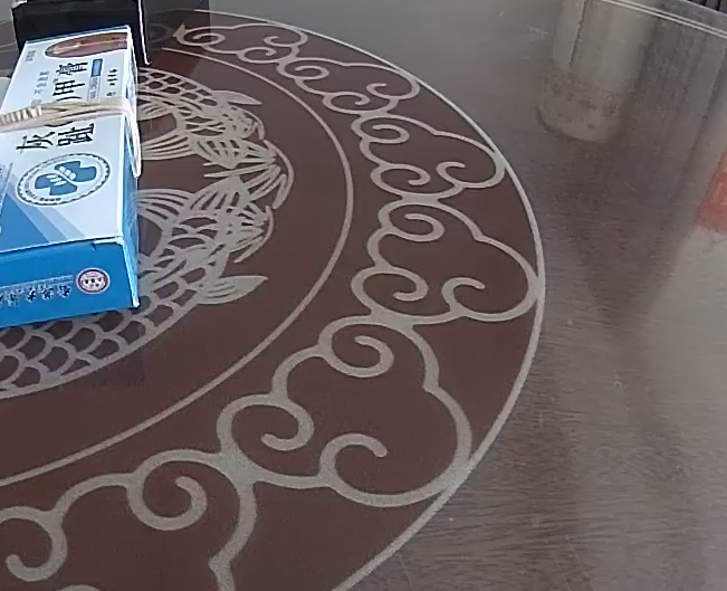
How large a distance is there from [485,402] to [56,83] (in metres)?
0.142

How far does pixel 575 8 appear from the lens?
359 millimetres

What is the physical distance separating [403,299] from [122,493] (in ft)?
0.239

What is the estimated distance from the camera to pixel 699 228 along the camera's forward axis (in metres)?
0.192

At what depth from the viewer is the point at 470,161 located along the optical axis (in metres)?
0.197

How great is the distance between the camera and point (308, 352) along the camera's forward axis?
13.4cm

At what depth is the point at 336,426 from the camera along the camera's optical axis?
121 mm

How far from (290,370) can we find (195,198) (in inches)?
2.45

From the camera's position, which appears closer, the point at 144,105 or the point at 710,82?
the point at 144,105

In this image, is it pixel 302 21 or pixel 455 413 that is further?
pixel 302 21

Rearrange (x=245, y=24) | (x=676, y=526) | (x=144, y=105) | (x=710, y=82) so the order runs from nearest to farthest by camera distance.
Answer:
(x=676, y=526)
(x=144, y=105)
(x=245, y=24)
(x=710, y=82)

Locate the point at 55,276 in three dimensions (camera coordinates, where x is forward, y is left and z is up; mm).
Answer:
(125, 60, 5)

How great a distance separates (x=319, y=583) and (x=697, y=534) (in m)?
0.072

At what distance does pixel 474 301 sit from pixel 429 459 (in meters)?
0.045

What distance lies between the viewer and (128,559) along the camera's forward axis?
96mm

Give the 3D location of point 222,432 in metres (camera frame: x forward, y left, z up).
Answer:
(0.117, 0.025, -0.024)

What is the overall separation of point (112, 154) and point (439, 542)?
10.7 cm

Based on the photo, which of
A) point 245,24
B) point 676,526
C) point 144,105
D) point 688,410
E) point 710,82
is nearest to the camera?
point 676,526

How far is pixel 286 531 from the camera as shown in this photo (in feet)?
0.342

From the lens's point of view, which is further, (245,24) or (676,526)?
(245,24)

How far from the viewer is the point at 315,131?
0.201m

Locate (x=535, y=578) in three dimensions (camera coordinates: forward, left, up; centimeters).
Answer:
(10.3, -3.0, -4.5)

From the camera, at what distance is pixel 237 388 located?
12.5cm
